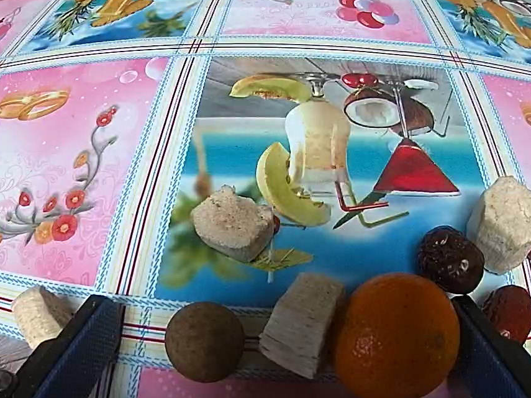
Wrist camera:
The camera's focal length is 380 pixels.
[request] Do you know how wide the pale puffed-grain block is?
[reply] 0.015 m
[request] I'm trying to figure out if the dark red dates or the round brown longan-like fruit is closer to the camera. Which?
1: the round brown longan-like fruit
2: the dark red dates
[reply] 1: the round brown longan-like fruit
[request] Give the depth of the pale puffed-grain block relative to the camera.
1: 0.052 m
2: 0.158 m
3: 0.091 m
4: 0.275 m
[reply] 3: 0.091 m
